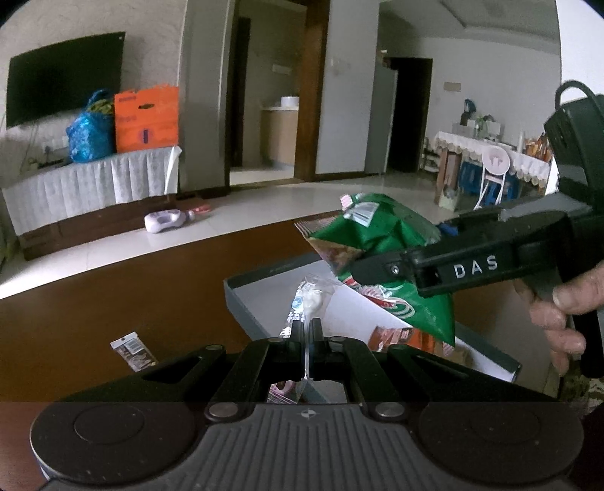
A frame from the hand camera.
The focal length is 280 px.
the point at (x=275, y=25) distance from lens	2.7 m
spatial distance the point at (x=318, y=86) to the point at (x=164, y=165)	1.7 m
camera range to the point at (x=282, y=84)	3.2 m
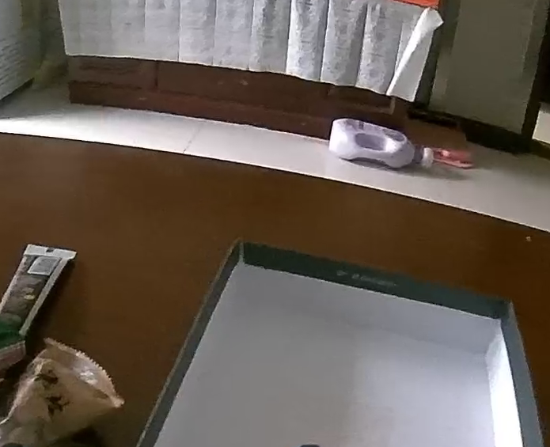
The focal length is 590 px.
the point at (x=148, y=16) distance from lens	1.7 m
spatial distance the point at (x=28, y=147) to the point at (x=171, y=428)	0.4 m
camera range to the point at (x=441, y=214)	0.5 m
